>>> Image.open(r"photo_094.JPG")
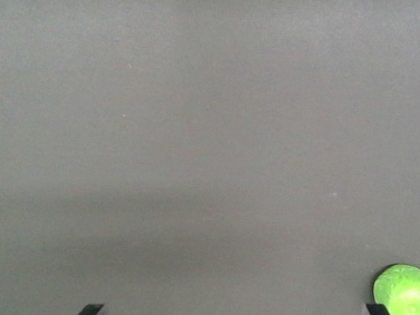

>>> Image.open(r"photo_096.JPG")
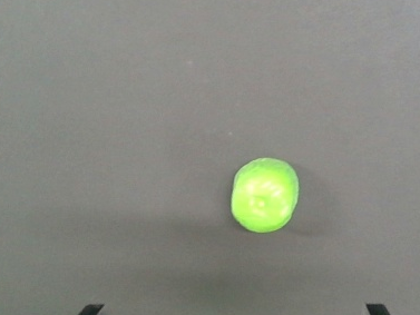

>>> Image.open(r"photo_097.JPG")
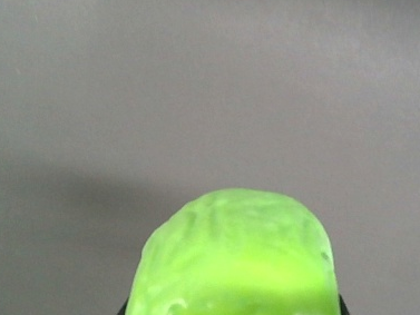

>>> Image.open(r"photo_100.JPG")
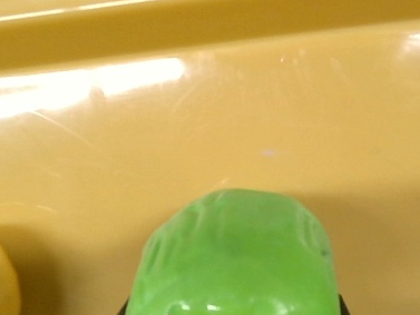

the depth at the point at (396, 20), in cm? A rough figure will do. 18
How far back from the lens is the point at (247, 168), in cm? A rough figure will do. 19
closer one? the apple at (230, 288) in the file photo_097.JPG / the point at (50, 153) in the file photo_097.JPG apple at (230, 288) in the file photo_097.JPG
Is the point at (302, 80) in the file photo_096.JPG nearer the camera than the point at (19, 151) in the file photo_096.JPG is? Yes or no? Yes
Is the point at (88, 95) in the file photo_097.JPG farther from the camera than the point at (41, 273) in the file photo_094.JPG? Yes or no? No
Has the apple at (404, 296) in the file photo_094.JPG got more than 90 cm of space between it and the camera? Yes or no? No
